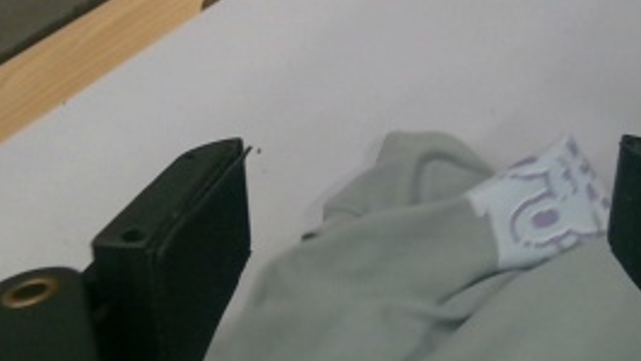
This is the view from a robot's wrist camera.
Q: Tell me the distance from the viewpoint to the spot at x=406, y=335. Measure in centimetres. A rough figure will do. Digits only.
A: 24
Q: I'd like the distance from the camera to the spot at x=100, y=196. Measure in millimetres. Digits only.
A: 333
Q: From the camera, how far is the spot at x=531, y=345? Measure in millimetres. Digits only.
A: 245
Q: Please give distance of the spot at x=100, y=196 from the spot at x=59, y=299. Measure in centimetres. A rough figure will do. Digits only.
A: 29
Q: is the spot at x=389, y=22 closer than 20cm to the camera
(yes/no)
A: No.
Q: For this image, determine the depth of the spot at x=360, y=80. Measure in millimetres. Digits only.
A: 348
